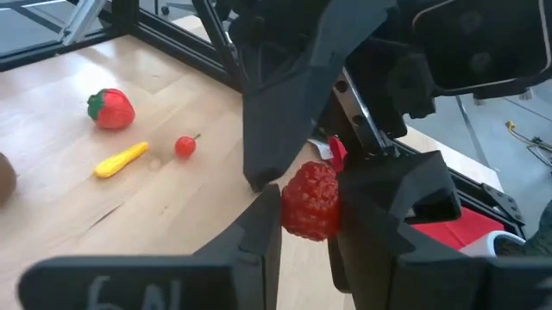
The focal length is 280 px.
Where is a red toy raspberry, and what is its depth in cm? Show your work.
Position in the image: (310, 200)
Endpoints: (309, 238), (312, 162)
Apparent size = sqrt((312 - 309)**2 + (238 - 162)**2) = 76 px
Physical size ~ 2.7 cm
Distance from the camera = focal length * physical size / apparent size = 280 * 2.7 / 76 = 9.9 cm
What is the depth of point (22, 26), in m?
1.695
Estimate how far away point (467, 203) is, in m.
0.437
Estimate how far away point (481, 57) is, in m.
0.122
